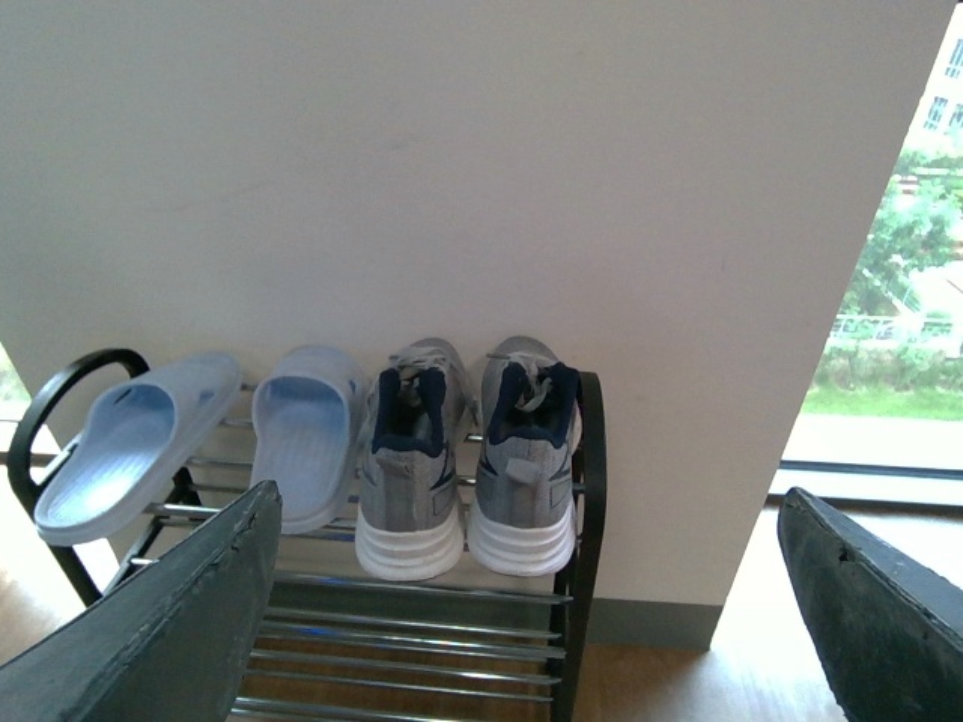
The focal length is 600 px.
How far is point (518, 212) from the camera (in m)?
0.52
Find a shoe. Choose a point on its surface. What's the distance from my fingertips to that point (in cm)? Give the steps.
Where the fingertips would meet: at (528, 502), depth: about 10.0 cm
Shoe: at (522, 510), depth: about 42.0 cm
Forward = object depth - fingertip depth = 42.0 - 10.0 = 32.0 cm
Right of the fingertips: about 2.1 cm
Down from the fingertips: about 7.7 cm
Straight-line distance = sqrt(forward^2 + right^2 + down^2) = sqrt(32.0^2 + 2.1^2 + 7.7^2) = 33.0 cm
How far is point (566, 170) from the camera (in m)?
0.50
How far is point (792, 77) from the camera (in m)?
0.45
